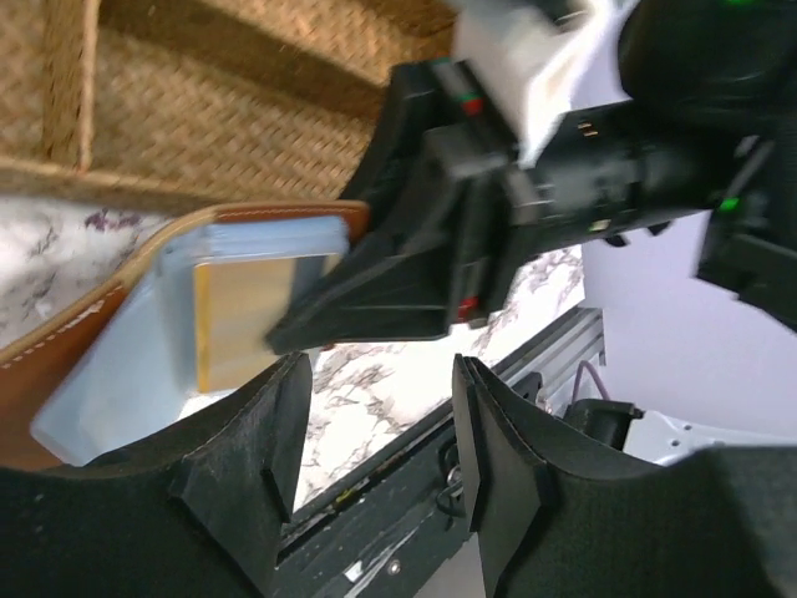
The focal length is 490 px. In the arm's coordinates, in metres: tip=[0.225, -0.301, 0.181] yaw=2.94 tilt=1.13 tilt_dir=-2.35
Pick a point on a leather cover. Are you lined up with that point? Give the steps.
Leather cover: pixel (34, 364)
Where the gripper would land if it went straight down: (234, 348)
Gap right in the image ≈ -0.072 m
Gap up in the image ≈ 0.003 m
Image right, in the arm's axes = (cos(yaw), sin(yaw)) = (cos(2.94), sin(2.94)) = (-0.980, 0.200)
Image up, in the arm's axes = (-sin(yaw), cos(yaw)) = (-0.200, -0.980)
Move = gap right · image right + gap up · image up = -0.072 · (-0.980, 0.200) + 0.003 · (-0.200, -0.980) = (0.070, -0.017) m
Goal = tip + move = (0.225, -0.301) + (0.070, -0.017) = (0.295, -0.318) m
Length of the move = √(0.070² + (-0.017)²) = 0.072 m
Lined up (within 0.02 m)? 0.072 ≥ 0.02, so no
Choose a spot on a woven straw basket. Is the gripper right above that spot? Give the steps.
Woven straw basket: pixel (172, 106)
Where the gripper would land if it went straight down: (234, 348)
Gap right in the image ≈ 0.009 m, after correcting for the viewing angle (in raw pixels, the point is left of the landing spot)
Gap up in the image ≈ 0.123 m
Image right, in the arm's axes = (cos(yaw), sin(yaw)) = (cos(2.94), sin(2.94)) = (-0.980, 0.200)
Image up, in the arm's axes = (-sin(yaw), cos(yaw)) = (-0.200, -0.980)
Move = gap right · image right + gap up · image up = 0.009 · (-0.980, 0.200) + 0.123 · (-0.200, -0.980) = (-0.033, -0.119) m
Goal = tip + move = (0.225, -0.301) + (-0.033, -0.119) = (0.192, -0.420) m
Length of the move = √((-0.033)² + (-0.119)²) = 0.123 m
Lined up (within 0.02 m)? 0.123 ≥ 0.02, so no
